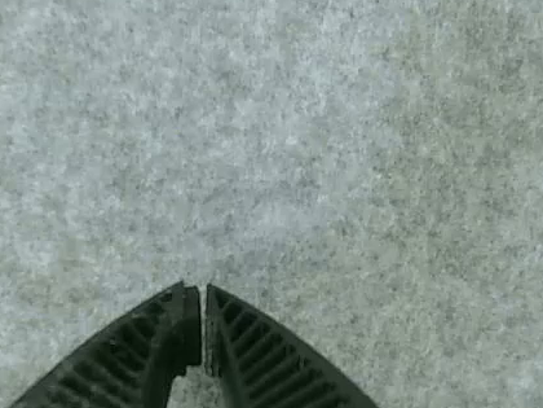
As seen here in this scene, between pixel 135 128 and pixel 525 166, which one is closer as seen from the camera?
pixel 135 128

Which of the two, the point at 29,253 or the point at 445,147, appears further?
the point at 445,147

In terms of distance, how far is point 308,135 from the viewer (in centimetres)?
14.1

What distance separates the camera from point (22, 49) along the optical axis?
128mm

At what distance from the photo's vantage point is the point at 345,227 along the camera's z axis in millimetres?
142

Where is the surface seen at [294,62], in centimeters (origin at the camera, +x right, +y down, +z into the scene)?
(0.5, -3.4, 14.2)

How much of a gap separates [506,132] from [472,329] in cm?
5.0

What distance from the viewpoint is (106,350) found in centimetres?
10.0

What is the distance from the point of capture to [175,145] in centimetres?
13.3

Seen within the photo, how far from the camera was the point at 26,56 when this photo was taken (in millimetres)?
128

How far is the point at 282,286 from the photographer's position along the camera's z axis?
137 mm

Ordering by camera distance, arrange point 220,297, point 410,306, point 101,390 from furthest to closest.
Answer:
1. point 410,306
2. point 220,297
3. point 101,390

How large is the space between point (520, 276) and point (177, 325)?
0.091 metres

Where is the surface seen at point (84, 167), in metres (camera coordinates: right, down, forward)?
(-0.041, -0.008, 0.128)

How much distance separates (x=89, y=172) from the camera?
0.423 feet

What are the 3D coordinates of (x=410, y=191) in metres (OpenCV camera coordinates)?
(0.034, -0.003, 0.146)

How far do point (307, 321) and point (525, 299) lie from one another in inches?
2.26

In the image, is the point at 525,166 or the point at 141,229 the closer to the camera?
the point at 141,229

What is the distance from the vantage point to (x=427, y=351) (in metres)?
0.145

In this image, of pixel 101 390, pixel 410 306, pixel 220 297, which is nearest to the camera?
pixel 101 390

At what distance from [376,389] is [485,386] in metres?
0.029

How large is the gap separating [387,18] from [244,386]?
97 mm
